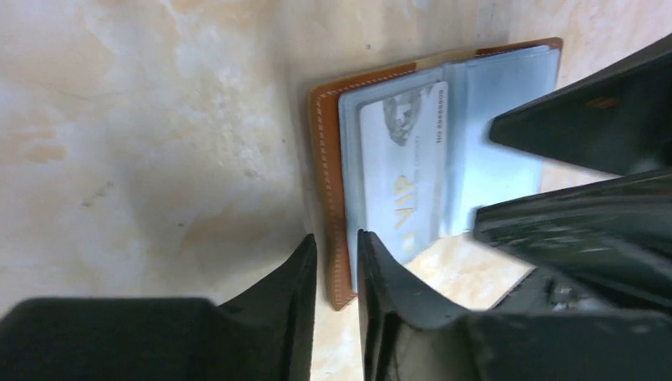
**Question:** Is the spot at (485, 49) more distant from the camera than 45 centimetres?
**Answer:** no

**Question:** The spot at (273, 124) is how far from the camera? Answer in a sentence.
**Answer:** The picture puts the spot at (273, 124) at a depth of 12.6 centimetres.

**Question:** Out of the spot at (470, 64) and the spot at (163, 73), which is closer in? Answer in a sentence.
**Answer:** Between the spot at (470, 64) and the spot at (163, 73), the one more in the foreground is the spot at (163, 73).

